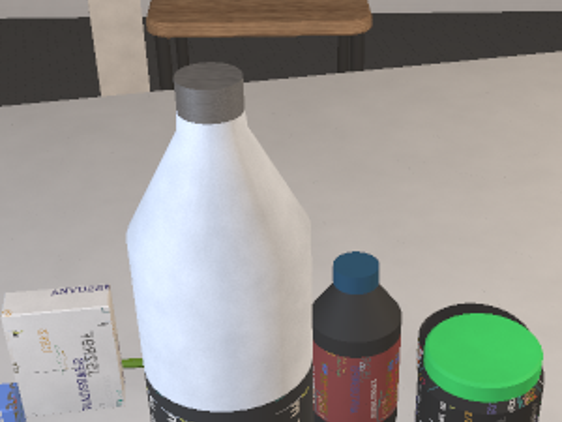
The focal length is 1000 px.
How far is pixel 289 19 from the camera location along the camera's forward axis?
1.968 meters

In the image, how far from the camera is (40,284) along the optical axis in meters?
0.856

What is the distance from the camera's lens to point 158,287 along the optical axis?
460mm

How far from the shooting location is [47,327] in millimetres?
678

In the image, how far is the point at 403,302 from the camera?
0.818 m

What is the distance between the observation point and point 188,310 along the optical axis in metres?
0.458

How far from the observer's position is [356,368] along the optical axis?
0.645 m

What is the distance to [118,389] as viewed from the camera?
2.336 ft

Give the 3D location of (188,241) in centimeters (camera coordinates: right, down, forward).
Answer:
(-4.1, 1.3, 44.8)

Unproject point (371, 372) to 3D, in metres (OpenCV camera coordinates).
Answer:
(0.059, 0.105, 0.649)

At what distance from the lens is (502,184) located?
0.981 metres
